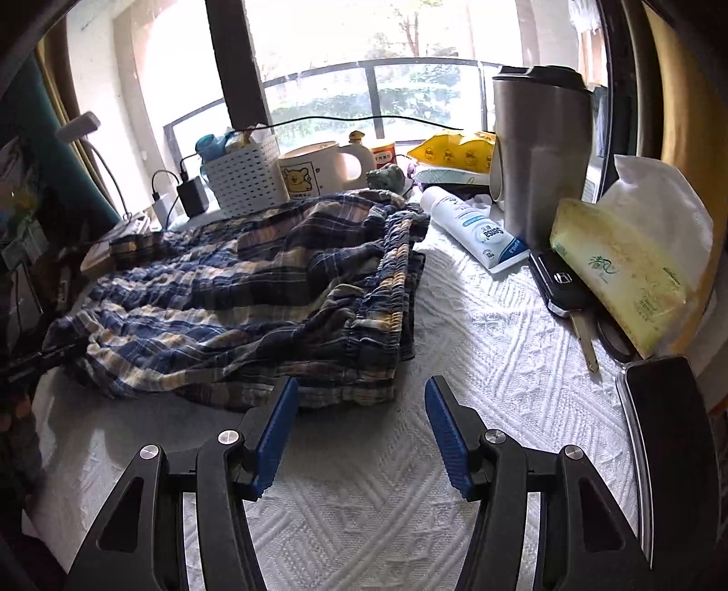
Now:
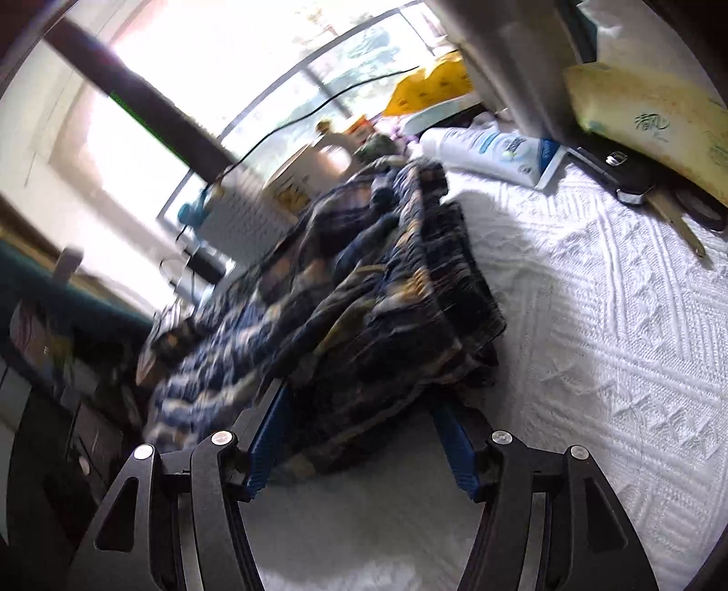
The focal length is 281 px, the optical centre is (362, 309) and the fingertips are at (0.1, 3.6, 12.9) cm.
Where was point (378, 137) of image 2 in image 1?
[394, 169]
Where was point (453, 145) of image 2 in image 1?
[447, 208]
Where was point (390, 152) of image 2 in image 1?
[395, 188]
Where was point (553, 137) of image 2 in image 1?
[526, 240]
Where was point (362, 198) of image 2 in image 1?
[357, 216]
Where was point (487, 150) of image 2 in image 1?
[469, 226]
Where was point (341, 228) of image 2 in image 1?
[329, 230]
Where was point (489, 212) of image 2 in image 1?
[444, 271]
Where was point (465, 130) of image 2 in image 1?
[463, 202]
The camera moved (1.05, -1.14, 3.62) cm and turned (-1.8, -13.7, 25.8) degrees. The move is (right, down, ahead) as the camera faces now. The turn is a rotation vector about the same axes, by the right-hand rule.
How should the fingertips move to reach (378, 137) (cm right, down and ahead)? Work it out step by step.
Match in image 1: (394, 169)
Lens distortion: too large to triangulate
Depth ~ 26.4 cm
Right of the camera ~ 1.8 cm
Down from the camera ~ -18.9 cm
Offset = (right, down, depth) - fingertips = (1.8, -18.9, 26.4) - (0.1, 3.6, 12.9) = (1.7, -22.5, 13.5) cm
Would closing now pinch that exact spot? no
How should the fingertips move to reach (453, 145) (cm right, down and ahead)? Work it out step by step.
Match in image 1: (447, 208)
Lens distortion: too large to triangulate
Depth ~ 18.3 cm
Right of the camera ~ 7.2 cm
Down from the camera ~ -12.9 cm
Offset = (right, down, depth) - fingertips = (7.2, -12.9, 18.3) - (0.1, 3.6, 12.9) = (7.1, -16.5, 5.4) cm
Would closing now pinch that exact spot? no
